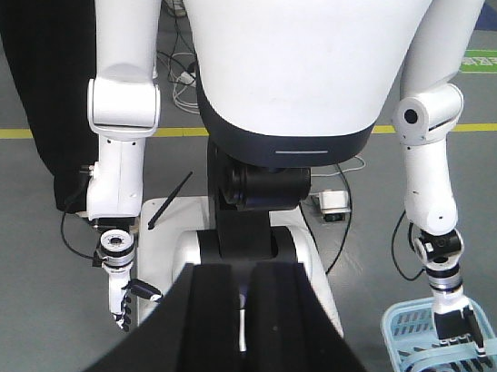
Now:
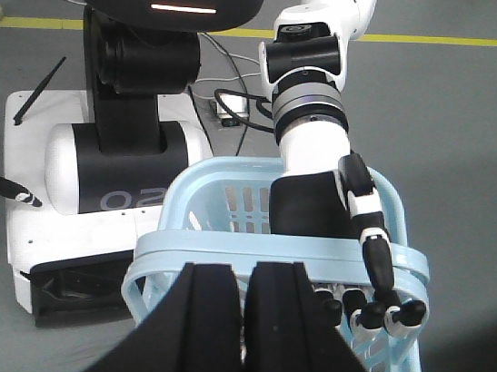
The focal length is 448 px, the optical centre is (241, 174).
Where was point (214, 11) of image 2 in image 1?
[326, 151]
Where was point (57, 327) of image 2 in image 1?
out of view
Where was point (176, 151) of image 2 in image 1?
[286, 256]
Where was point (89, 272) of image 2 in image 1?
hidden
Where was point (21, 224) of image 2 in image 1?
hidden
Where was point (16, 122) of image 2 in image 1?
[150, 227]
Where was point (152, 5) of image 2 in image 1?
[275, 152]
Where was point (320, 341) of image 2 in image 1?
on the gripper
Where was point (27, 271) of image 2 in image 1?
hidden
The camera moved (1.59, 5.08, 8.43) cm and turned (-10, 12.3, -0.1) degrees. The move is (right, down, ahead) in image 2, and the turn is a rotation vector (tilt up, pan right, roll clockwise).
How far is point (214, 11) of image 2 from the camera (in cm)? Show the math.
Same point in image 1: (326, 151)
Lens distortion: small
With the camera's turn undone = (326, 151) rotated by (10, -12.3, 0.1) degrees = (230, 72)
Parallax in y = 72 - 11 = 61 px
Pixels from centre = 72 - 174 = -102 px
Depth = (focal length × move down - pixels from centre × move ahead) / parallax = (448 × 5.08 - (-102) × 8.43) / 61 = (2275.84 - (-859.86)) / 61 = 3135.7 / 61 = 51.4 cm
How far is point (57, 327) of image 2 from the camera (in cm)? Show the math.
Same point in image 1: out of view, so can't triangulate
Depth ≈ 100.7 cm
